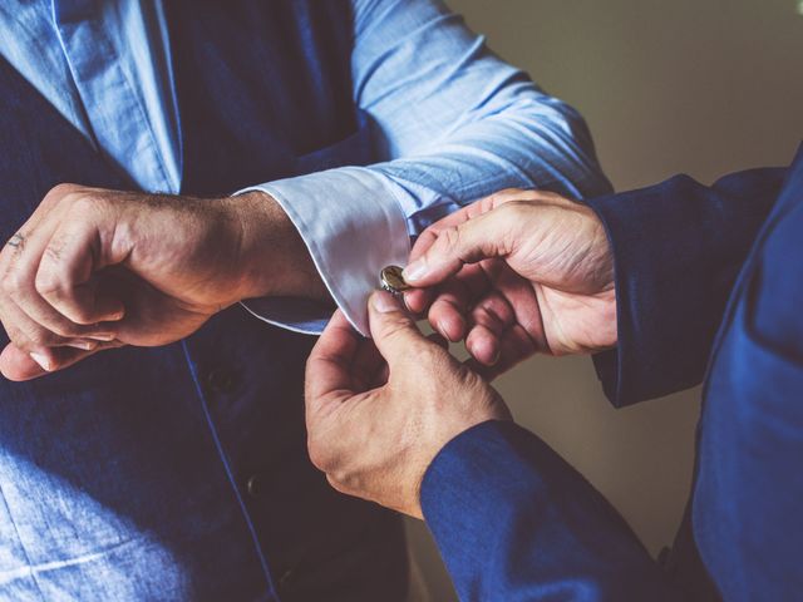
Q: i need the depth for the suit jacket sleeve at x=676, y=276
Use mm. Number only.
A: 653
Q: The white shirt cuff at x=339, y=241 to the suit jacket sleeve at x=676, y=276, how far, in mm? Number only.
A: 223
Q: Which is nearer in depth, the point at x=23, y=326 or the point at x=413, y=28?
A: point at x=23, y=326
Q: For the point at x=471, y=457 and the point at x=190, y=440, which is farther from the camera?
A: point at x=190, y=440
Q: How far back from the lens is the white shirt cuff at x=339, y=241, in mm? Number only.
A: 686
Q: distance from the point at x=190, y=440 to the point at x=23, y=326, in mm? Number only.
A: 166
Q: From the point at x=471, y=457, how far is the point at x=413, y=28, in mm? Number only.
A: 391
